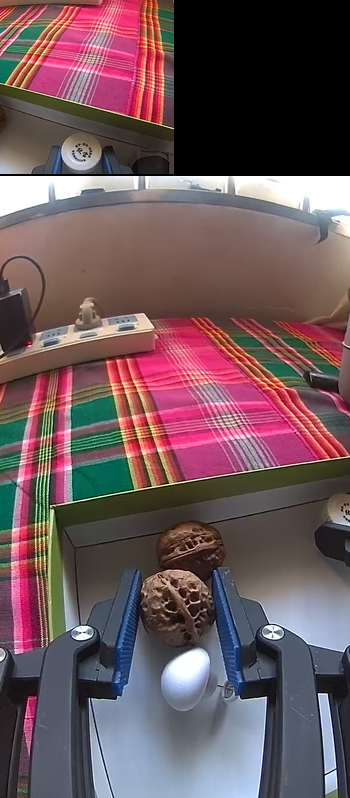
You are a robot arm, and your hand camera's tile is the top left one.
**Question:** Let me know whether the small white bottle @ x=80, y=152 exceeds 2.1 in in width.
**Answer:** no

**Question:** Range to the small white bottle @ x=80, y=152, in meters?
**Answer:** roughly 0.111 m

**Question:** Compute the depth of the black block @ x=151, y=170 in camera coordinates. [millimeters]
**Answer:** roughly 99 mm

